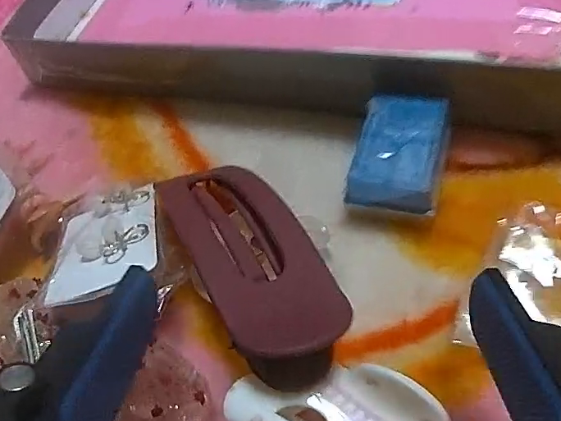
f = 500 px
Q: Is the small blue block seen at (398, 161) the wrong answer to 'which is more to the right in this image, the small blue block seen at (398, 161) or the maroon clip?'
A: no
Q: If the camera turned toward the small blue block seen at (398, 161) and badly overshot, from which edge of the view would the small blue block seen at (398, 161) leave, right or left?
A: left
